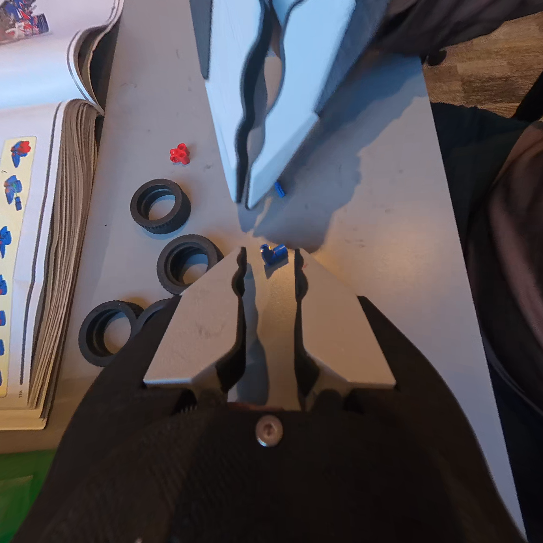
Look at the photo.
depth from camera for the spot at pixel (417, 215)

16.4 centimeters

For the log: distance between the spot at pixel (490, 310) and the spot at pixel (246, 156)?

24.3 centimeters

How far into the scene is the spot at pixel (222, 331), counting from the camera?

7.8 centimeters

